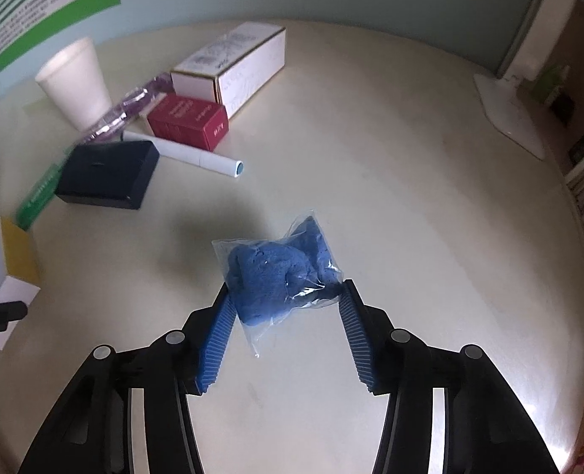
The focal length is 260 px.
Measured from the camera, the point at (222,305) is 3.6 inches away.
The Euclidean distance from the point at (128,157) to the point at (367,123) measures 7.3 inches.
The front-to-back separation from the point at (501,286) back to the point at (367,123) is 1.9 inches.
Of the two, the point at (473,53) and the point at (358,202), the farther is the point at (473,53).
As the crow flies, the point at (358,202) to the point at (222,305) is 4.3 inches.
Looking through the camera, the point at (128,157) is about 5.9 inches away.
